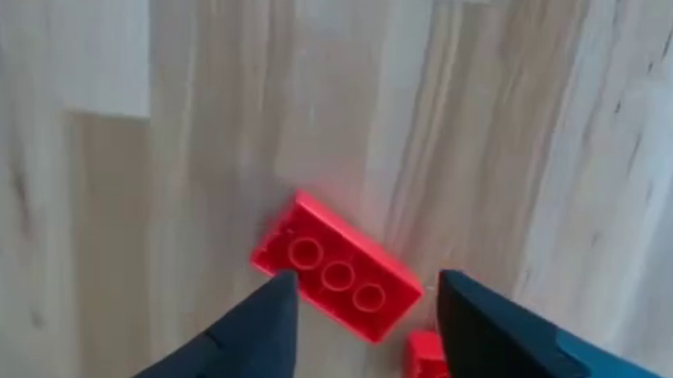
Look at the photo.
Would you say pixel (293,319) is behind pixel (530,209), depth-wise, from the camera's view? No
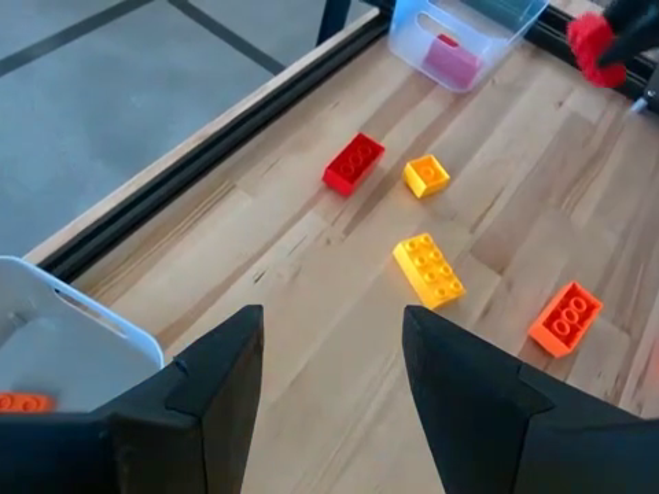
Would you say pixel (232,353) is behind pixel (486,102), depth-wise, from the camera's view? No
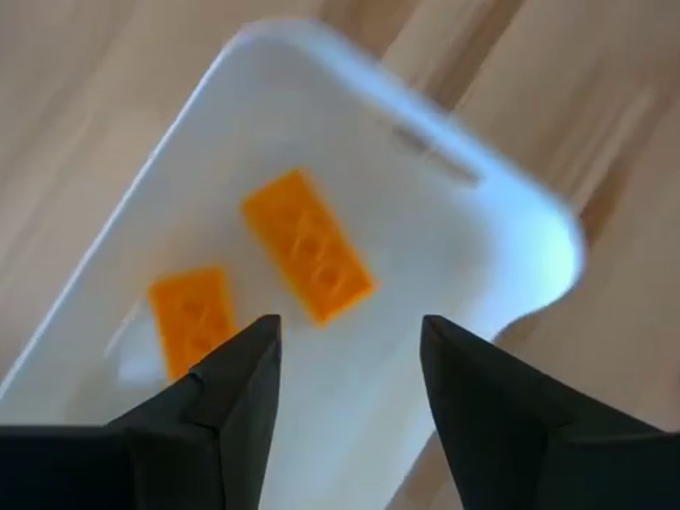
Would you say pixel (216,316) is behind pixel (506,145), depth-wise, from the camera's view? No
